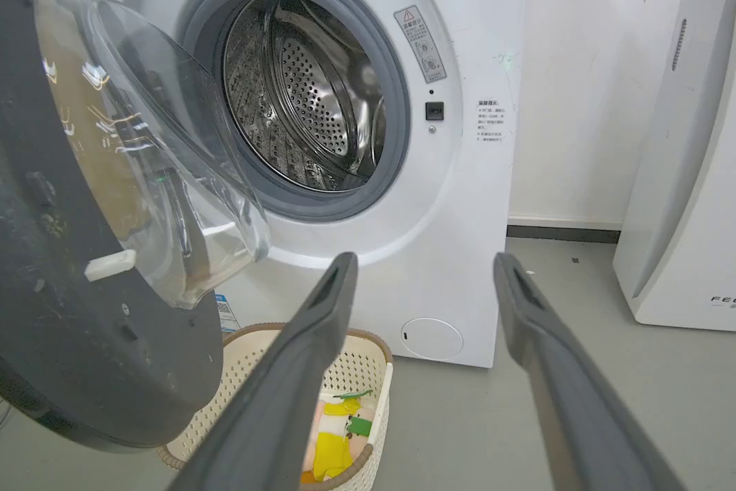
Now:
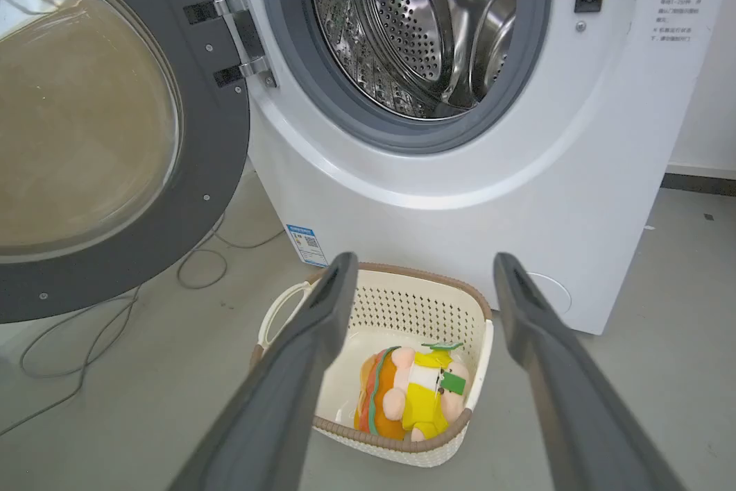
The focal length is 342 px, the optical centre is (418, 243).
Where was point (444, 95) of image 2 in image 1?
[352, 167]
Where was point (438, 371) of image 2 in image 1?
[347, 418]
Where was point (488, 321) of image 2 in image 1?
[389, 364]
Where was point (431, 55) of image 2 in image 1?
[339, 134]
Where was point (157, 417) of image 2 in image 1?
out of view
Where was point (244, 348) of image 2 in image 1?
hidden
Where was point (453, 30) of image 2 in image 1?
[355, 115]
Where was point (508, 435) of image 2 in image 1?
[417, 471]
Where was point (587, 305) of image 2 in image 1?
[476, 344]
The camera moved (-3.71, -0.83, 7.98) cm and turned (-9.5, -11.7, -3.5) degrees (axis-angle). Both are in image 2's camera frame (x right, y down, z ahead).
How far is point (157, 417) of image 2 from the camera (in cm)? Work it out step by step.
Match in image 1: out of view, so can't triangulate
Depth by eye: about 56.3 cm
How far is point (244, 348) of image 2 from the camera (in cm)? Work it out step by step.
Match in image 1: hidden, so can't triangulate
Depth by eye: about 65.1 cm
